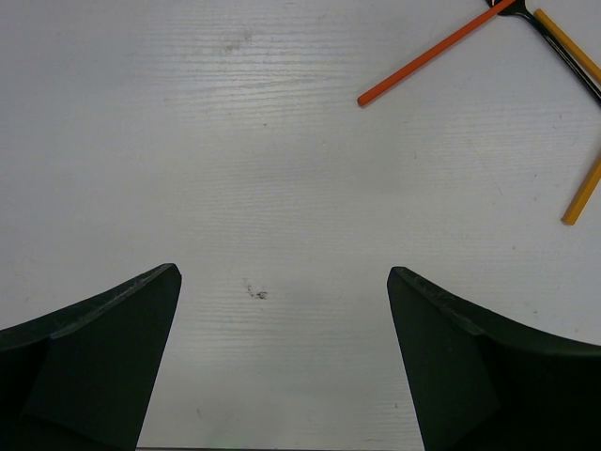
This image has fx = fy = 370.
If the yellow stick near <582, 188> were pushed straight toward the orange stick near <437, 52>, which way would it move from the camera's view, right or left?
left
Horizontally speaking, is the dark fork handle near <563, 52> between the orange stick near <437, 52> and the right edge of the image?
yes
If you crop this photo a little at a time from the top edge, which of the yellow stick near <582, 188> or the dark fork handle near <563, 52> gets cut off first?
the dark fork handle
